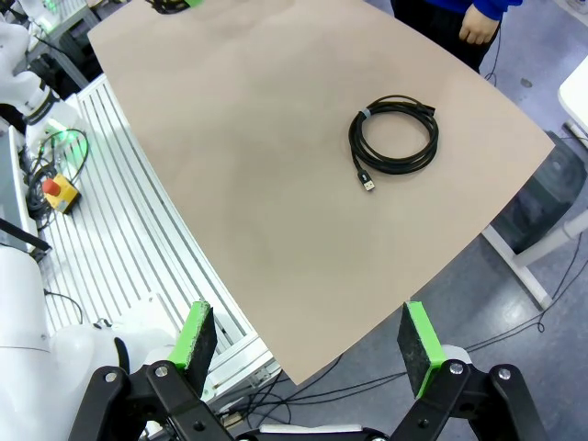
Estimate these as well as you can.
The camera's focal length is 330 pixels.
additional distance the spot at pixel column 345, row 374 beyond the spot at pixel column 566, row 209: 32.6 cm.
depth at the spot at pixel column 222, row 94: 59.2 cm.
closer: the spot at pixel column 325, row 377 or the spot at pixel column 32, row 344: The spot at pixel column 32, row 344.
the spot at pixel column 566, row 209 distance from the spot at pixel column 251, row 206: 109.7 cm.
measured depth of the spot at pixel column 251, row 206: 50.0 cm.
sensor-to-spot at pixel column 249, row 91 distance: 58.4 cm.
